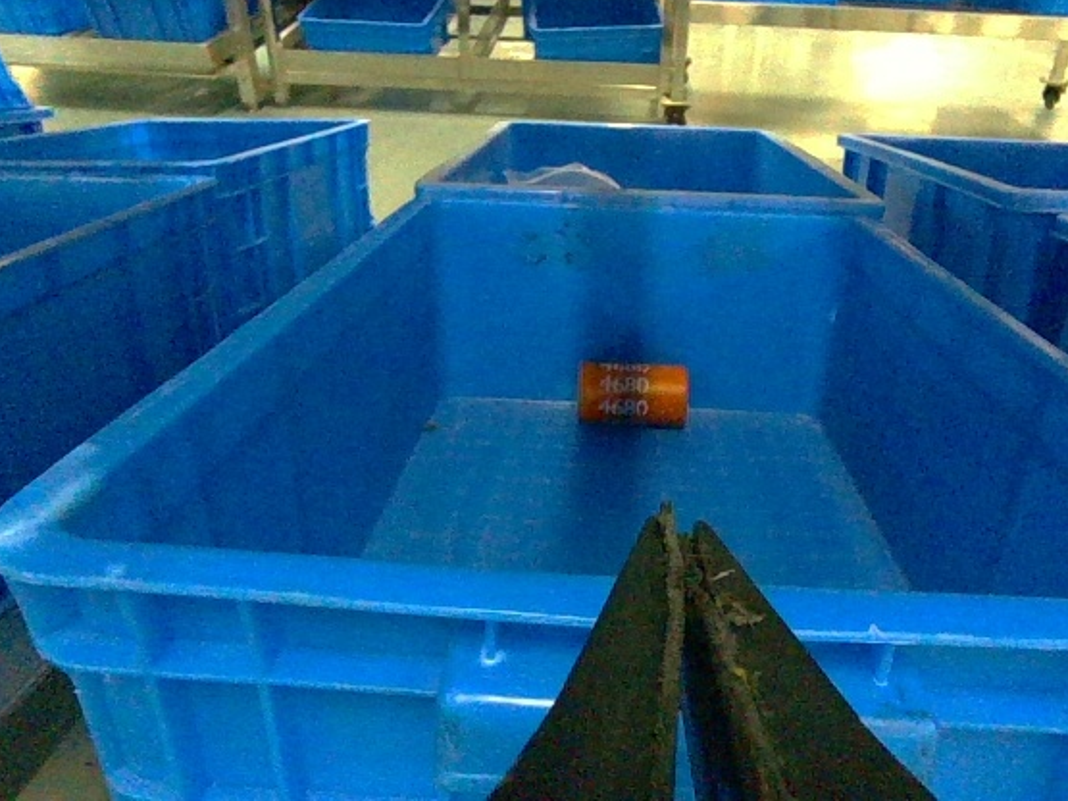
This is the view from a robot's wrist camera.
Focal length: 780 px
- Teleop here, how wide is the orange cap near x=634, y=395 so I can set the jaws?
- About 4.2 cm
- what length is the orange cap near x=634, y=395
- About 7.6 cm
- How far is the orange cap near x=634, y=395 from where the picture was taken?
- About 54.7 cm
